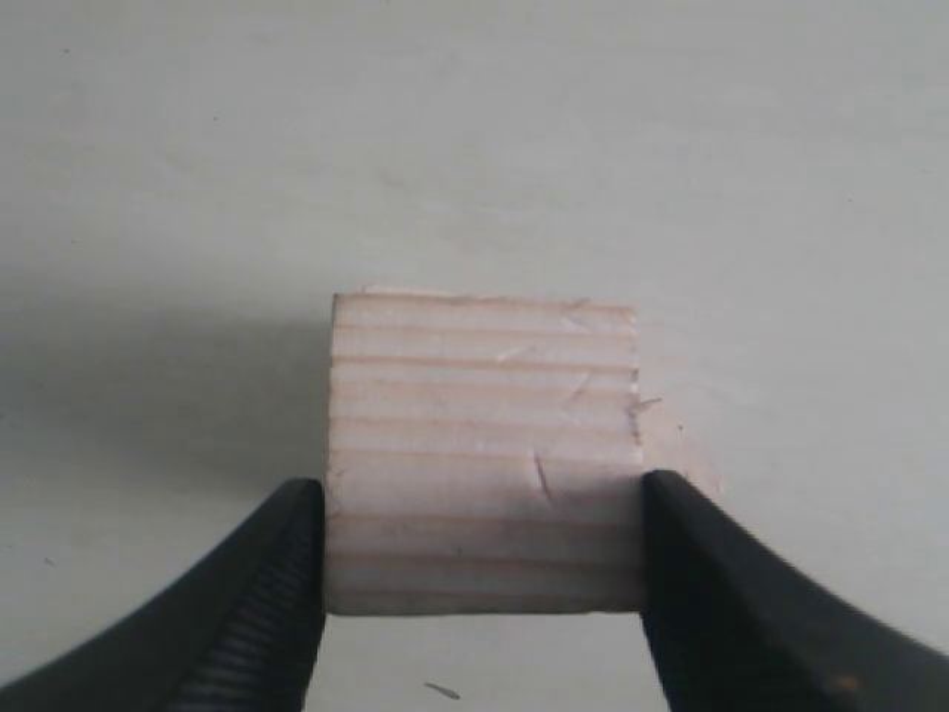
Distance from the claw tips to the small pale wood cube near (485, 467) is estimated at 18 mm.
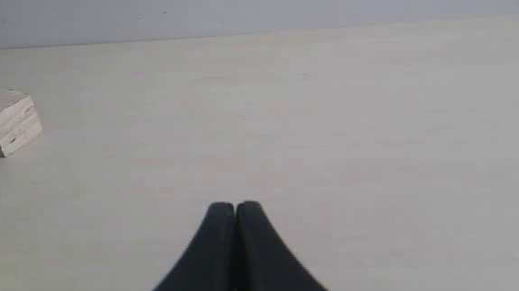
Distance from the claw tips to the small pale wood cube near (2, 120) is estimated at 399 mm.
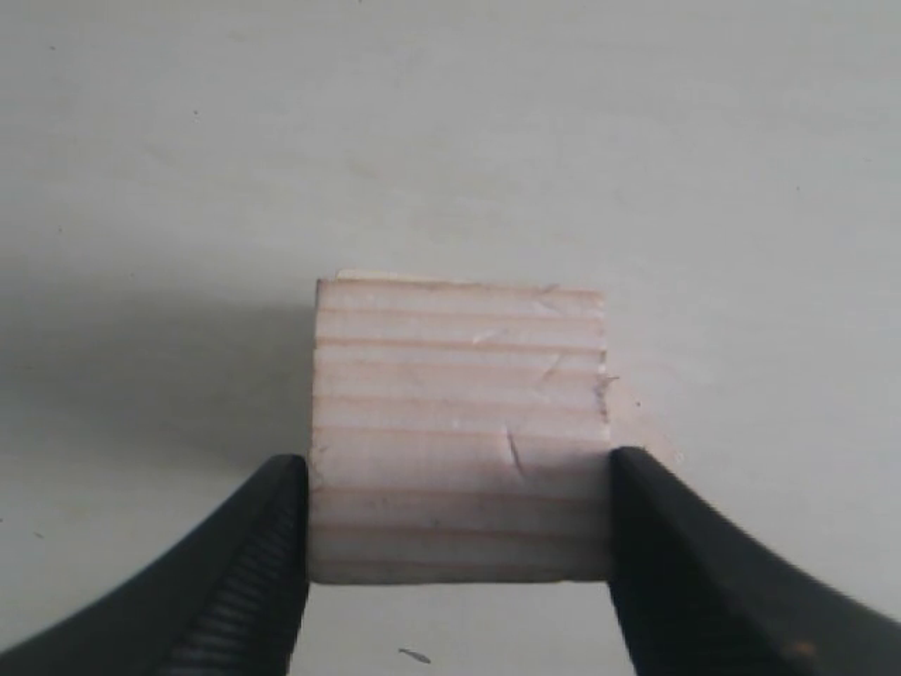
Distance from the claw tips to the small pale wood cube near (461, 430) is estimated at 19 mm.
